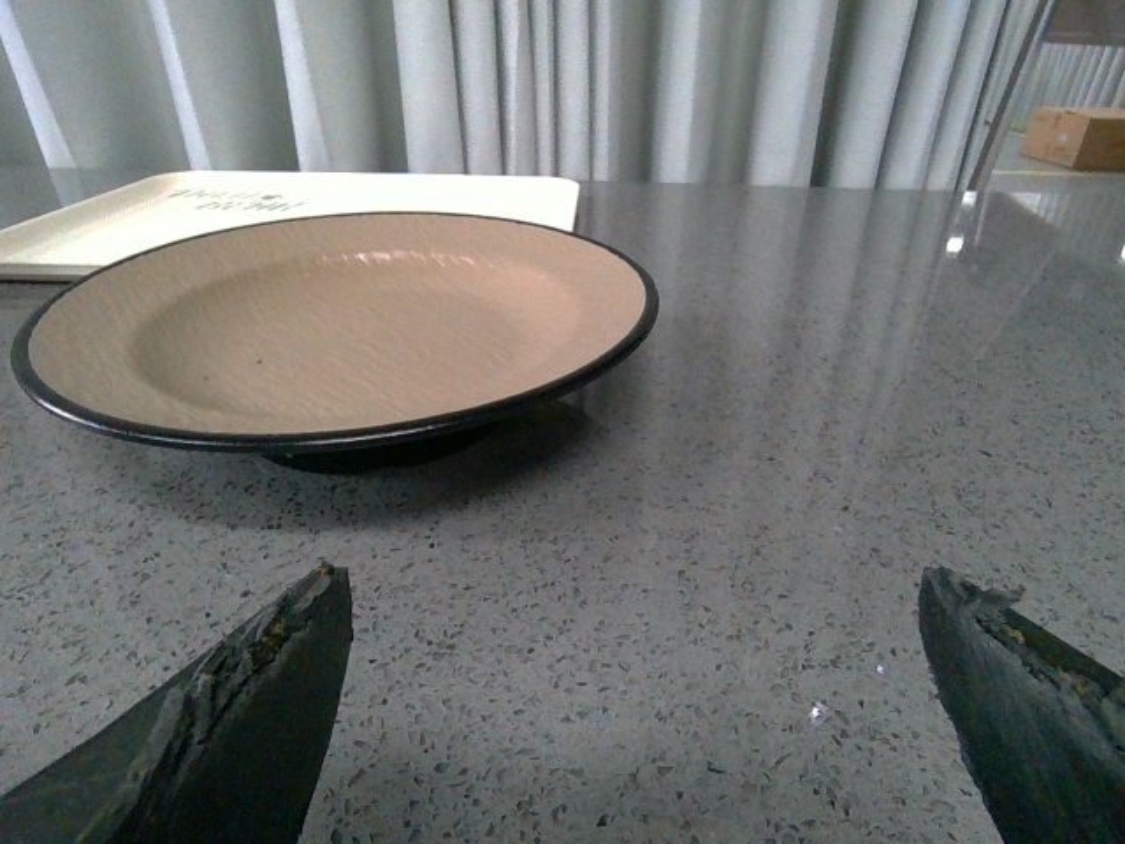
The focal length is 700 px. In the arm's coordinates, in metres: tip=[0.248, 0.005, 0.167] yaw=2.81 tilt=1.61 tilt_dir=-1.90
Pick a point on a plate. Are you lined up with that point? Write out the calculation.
Plate: pixel (348, 329)
Where the gripper would land, going straight down: below the picture
Error right in the picture ≈ -0.106 m
Error up in the picture ≈ 0.216 m
Picture right, in the arm's axes = (cos(yaw), sin(yaw)) = (cos(2.81), sin(2.81)) = (-0.946, 0.326)
Picture up, in the arm's axes = (-sin(yaw), cos(yaw)) = (-0.326, -0.946)
Move = error right × picture right + error up × picture up = -0.106 × (-0.946, 0.326) + 0.216 × (-0.326, -0.946) = (0.030, -0.239) m
Target = tip + move = (0.248, 0.005) + (0.030, -0.239) = (0.278, -0.234) m
Distance to move = √(0.030² + (-0.239)²) = 0.241 m
Lined up (within 0.02 m)? 0.241 ≥ 0.02, so no
